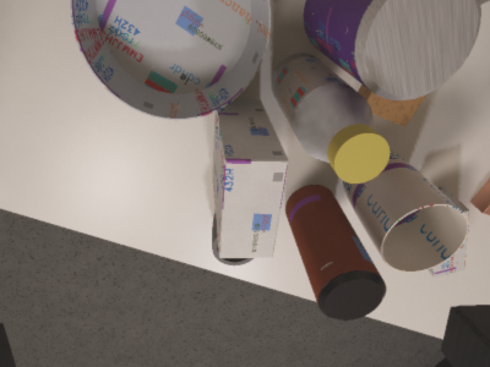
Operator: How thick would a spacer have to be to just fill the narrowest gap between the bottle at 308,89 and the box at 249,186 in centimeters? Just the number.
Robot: 1.1
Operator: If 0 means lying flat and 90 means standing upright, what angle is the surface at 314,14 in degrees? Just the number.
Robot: 90
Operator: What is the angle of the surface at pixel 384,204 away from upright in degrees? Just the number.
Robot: 0
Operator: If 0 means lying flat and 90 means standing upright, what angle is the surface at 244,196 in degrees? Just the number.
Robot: 0
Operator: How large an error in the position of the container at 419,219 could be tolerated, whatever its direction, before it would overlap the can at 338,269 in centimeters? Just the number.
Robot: 0.8
